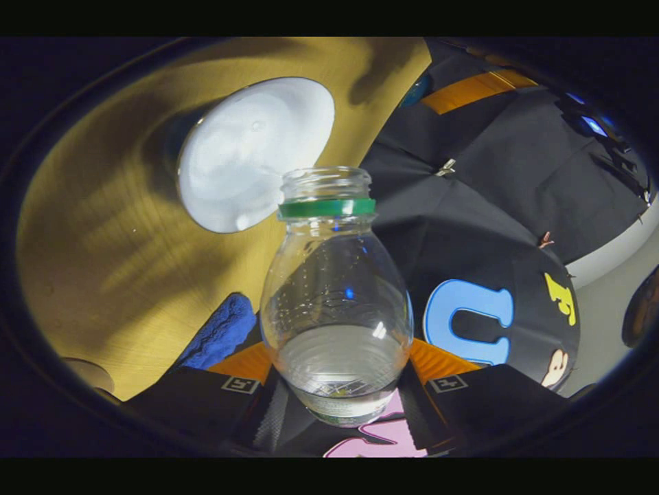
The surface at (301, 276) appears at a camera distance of 3.1 in.
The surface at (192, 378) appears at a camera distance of 2.2 in.
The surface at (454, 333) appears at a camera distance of 14.8 in.
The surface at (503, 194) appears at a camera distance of 17.2 in.
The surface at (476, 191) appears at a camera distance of 18.4 in.
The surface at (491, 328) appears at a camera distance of 13.8 in.
